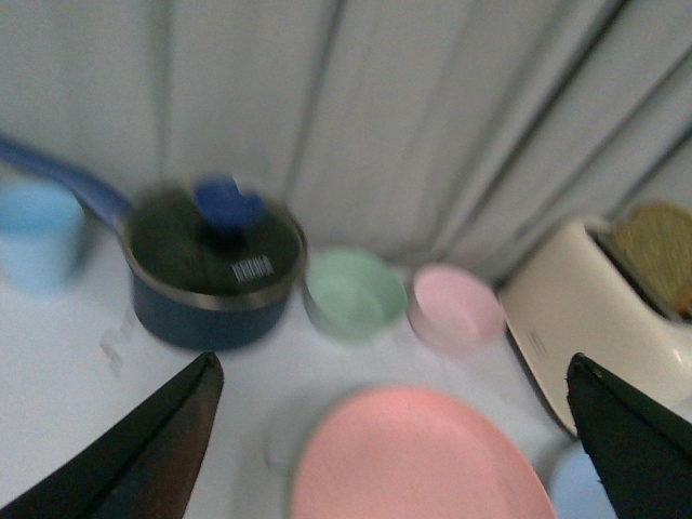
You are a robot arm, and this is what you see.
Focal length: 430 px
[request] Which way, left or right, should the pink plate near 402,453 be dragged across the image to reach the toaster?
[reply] right
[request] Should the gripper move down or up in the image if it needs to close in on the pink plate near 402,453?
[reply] down
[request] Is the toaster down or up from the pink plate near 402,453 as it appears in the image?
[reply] up
